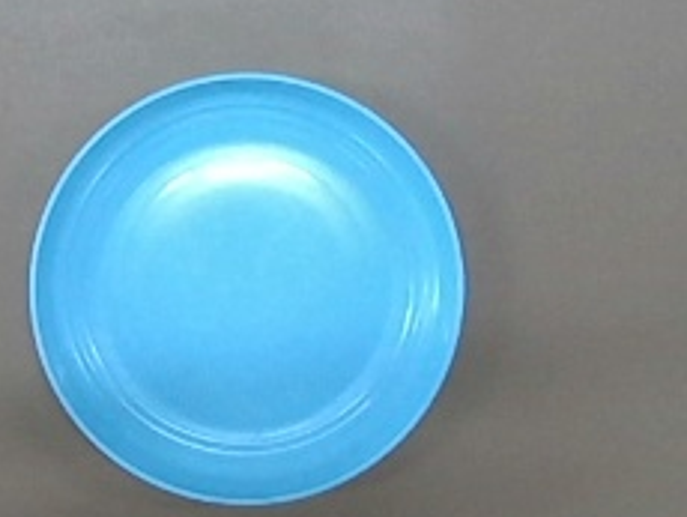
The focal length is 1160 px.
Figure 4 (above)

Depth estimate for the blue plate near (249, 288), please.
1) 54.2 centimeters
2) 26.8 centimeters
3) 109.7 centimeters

1)

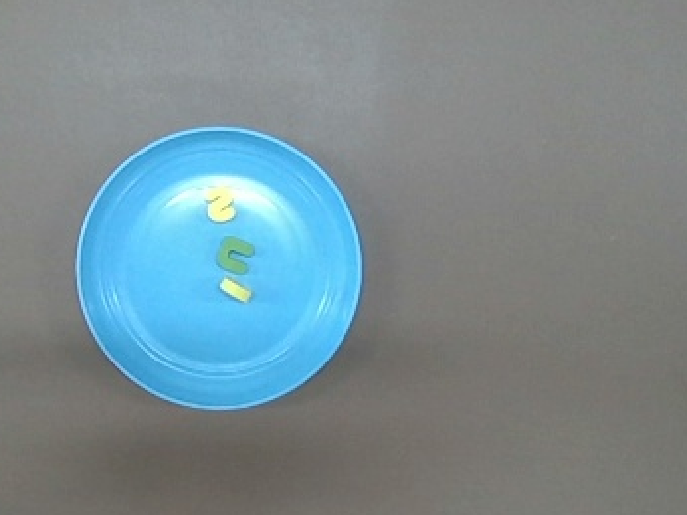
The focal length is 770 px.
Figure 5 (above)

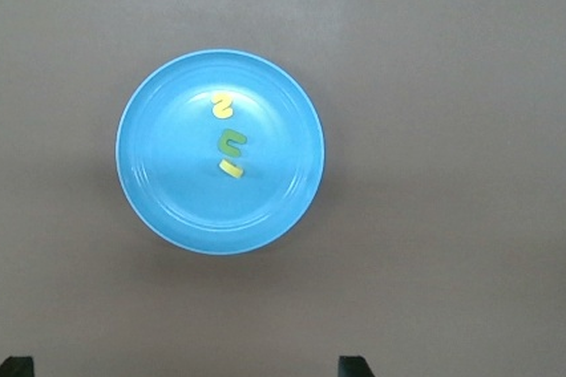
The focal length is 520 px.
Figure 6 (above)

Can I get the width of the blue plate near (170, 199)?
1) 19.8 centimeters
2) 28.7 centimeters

1)

